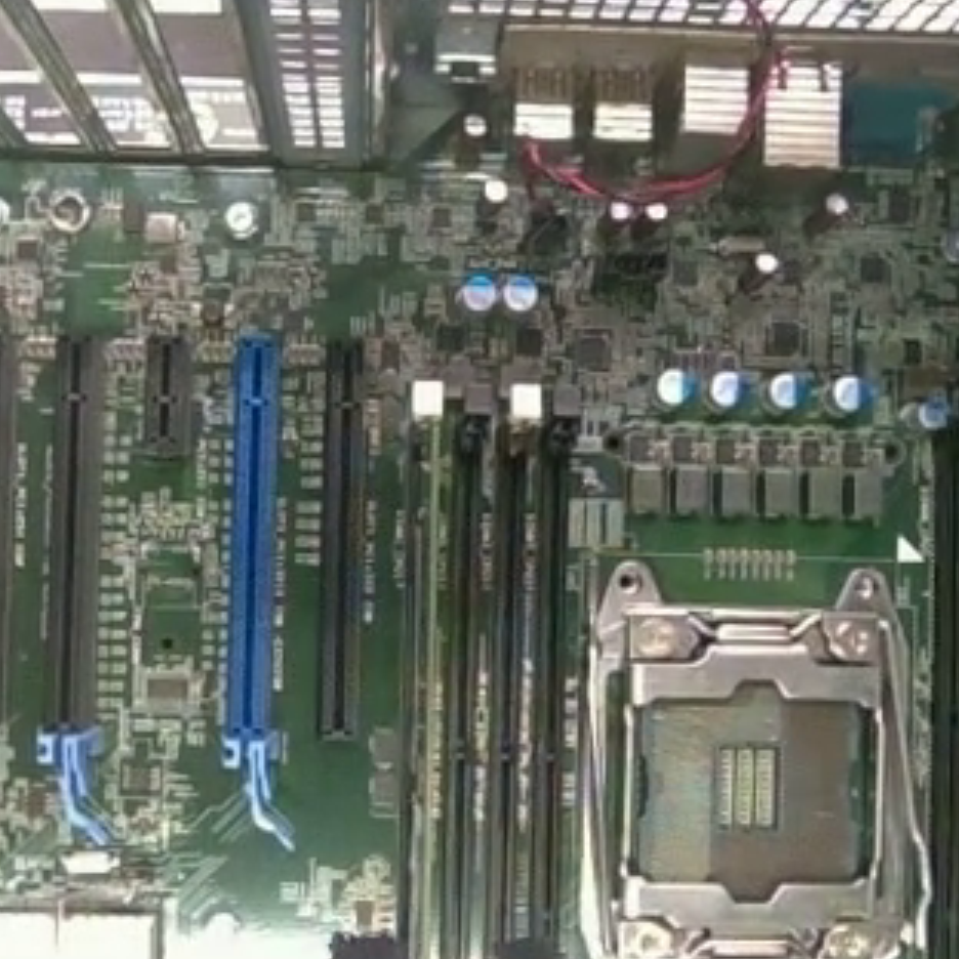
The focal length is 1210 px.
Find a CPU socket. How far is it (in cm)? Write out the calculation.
Location: (745, 776)
Opposite edges: (582, 785), (914, 785)
Size in pixels = 914 - 582 = 332 px
Physical size ~ 7.8 cm
Depth = focal length * physical size / size in pixels = 1210 * 7.8 / 332 = 28.4 cm
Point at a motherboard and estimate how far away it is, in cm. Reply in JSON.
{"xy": [431, 557], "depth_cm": 28.3}
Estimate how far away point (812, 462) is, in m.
0.288
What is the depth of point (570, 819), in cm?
28.3
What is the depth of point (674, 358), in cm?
28.8
